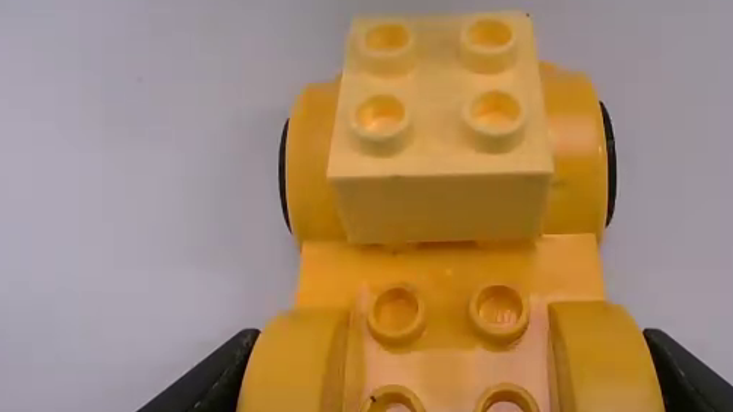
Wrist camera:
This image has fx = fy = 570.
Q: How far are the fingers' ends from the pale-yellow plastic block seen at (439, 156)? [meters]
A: 0.037
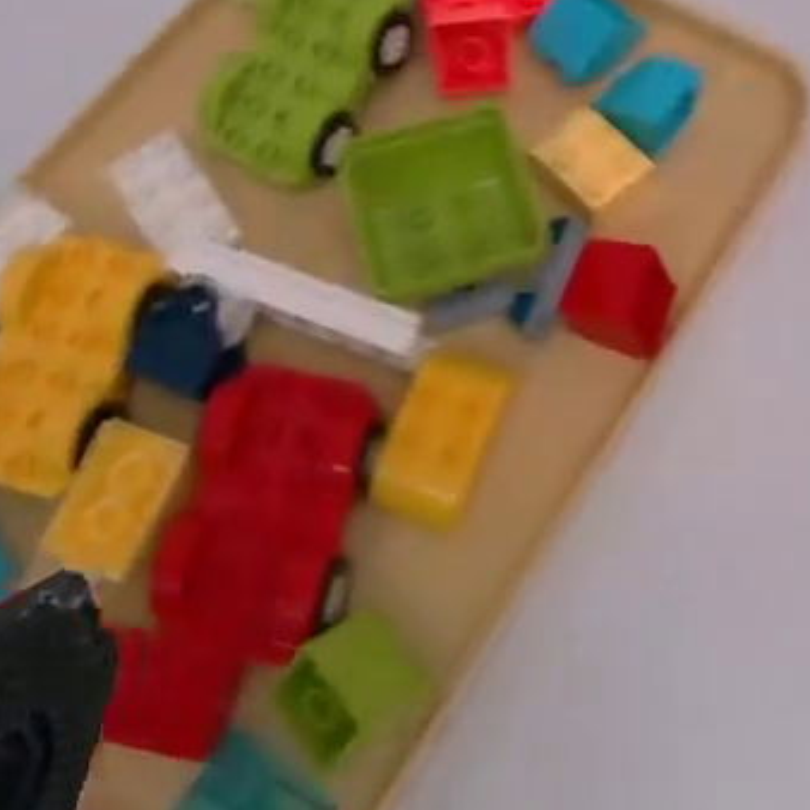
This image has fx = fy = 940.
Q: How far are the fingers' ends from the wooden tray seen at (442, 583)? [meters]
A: 0.240
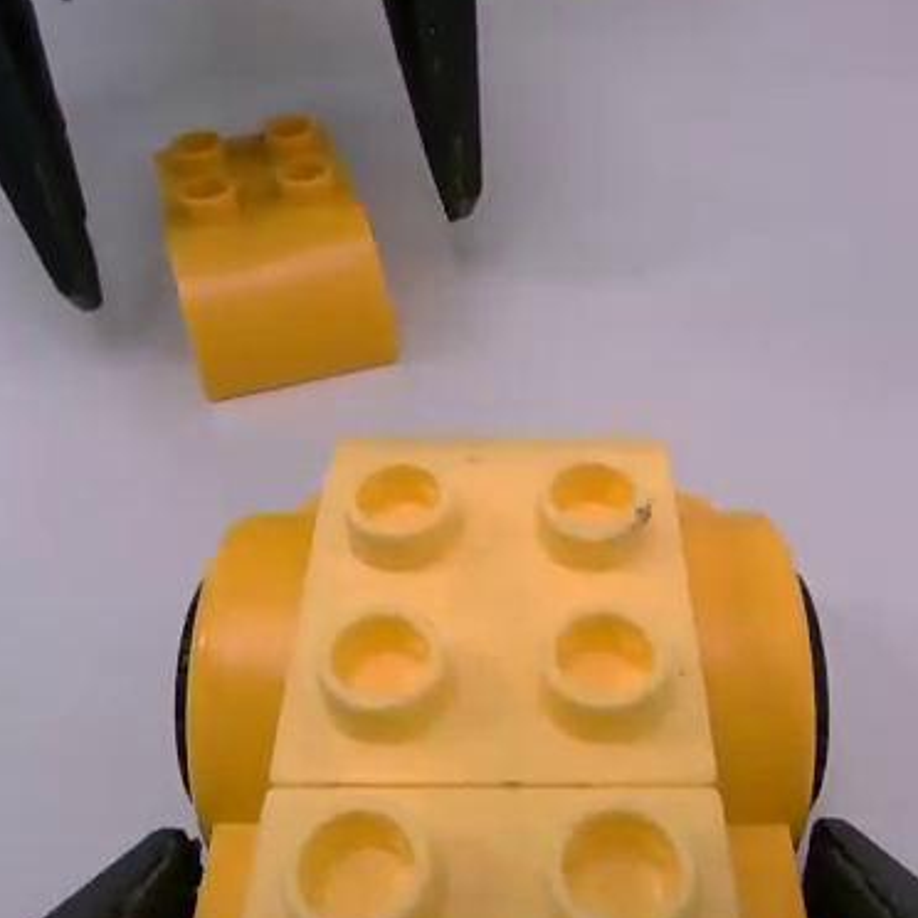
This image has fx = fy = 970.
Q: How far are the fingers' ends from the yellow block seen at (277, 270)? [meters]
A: 0.101
